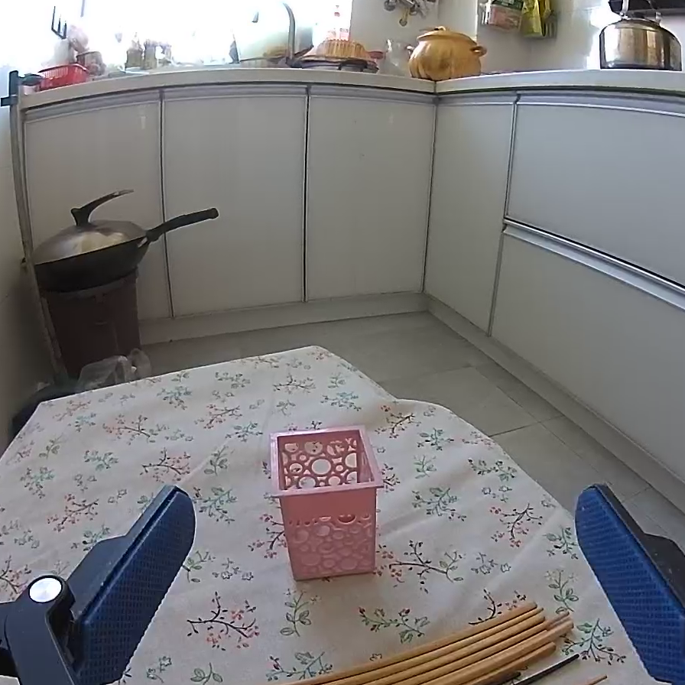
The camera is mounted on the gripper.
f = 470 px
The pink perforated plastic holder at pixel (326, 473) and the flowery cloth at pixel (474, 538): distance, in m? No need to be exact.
approximately 0.15 meters
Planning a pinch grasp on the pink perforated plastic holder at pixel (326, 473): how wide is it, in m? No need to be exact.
approximately 0.07 meters
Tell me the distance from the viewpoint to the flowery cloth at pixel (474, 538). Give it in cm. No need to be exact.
approximately 40 centimeters
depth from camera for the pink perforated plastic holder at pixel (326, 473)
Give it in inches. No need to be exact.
approximately 15 inches
